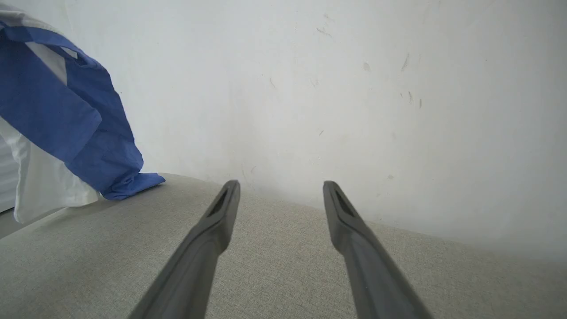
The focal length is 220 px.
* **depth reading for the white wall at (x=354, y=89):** 41 centimetres
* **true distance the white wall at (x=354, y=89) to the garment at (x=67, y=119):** 48 centimetres
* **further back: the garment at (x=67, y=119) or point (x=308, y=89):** point (x=308, y=89)
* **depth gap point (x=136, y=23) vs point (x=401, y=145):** 21 centimetres
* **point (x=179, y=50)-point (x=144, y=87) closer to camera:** point (x=179, y=50)
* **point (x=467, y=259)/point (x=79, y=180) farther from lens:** point (x=79, y=180)
